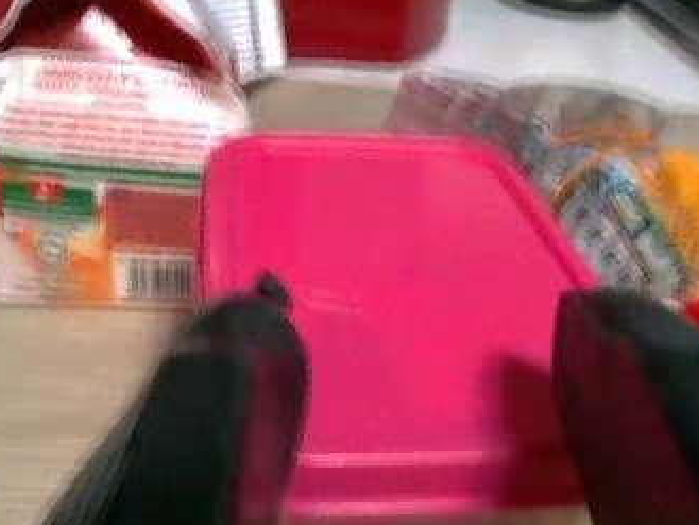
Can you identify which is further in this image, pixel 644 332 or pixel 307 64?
pixel 307 64

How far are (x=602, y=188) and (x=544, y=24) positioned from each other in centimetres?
33.1

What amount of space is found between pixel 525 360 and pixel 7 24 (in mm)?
140

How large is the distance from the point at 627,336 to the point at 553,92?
0.183 meters

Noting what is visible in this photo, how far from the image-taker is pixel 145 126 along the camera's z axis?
0.657 feet

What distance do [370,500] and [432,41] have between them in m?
0.364

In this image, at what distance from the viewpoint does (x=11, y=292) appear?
0.224 metres

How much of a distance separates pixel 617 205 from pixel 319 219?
0.082 meters

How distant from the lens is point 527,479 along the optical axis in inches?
4.22

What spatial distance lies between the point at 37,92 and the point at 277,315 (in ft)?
0.406

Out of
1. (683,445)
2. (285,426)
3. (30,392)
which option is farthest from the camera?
(30,392)

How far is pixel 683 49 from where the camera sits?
1.599ft

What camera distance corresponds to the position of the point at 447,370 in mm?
119

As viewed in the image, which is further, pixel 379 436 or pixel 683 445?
pixel 379 436

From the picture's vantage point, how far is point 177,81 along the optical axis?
0.656 ft

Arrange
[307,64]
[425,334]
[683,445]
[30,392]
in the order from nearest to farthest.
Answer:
1. [683,445]
2. [425,334]
3. [30,392]
4. [307,64]

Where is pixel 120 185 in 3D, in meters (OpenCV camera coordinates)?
(-0.055, -0.018, 0.207)

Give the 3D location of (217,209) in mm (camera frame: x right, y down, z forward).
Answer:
(-23, -9, 154)

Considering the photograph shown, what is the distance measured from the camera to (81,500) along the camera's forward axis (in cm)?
6.6

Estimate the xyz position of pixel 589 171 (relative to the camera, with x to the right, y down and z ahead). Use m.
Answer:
(0.059, -0.023, 0.212)

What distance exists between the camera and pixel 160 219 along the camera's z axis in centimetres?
21.3

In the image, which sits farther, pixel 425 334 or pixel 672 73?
pixel 672 73

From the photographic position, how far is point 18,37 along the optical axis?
0.193 m
